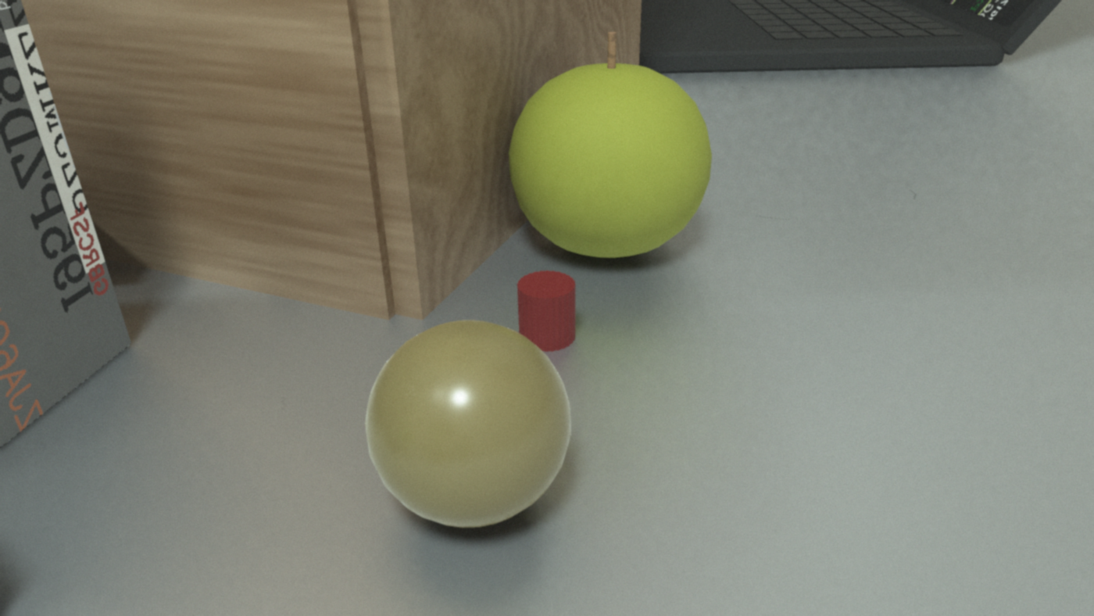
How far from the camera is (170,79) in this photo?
22.3 centimetres

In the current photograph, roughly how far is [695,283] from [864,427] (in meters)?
0.08

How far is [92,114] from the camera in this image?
241 mm

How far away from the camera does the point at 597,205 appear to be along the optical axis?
0.766 feet

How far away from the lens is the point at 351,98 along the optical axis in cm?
20.3

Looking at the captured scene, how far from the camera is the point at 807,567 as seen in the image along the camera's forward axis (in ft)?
0.50

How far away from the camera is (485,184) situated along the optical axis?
256mm

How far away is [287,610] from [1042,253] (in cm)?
24.8

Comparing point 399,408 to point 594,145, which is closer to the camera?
point 399,408

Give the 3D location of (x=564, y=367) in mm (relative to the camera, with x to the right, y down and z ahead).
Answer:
(5, 15, 212)

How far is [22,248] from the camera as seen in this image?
18.6cm

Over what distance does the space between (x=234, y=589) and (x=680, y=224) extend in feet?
0.52

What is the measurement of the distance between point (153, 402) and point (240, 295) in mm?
54

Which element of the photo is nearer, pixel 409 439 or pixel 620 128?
pixel 409 439

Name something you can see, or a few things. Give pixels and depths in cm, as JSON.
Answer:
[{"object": "cap", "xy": [547, 309], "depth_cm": 21.2}]

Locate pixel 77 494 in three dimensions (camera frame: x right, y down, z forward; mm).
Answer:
(-100, 40, 173)

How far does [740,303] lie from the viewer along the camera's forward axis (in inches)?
9.40

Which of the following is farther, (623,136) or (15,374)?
(623,136)
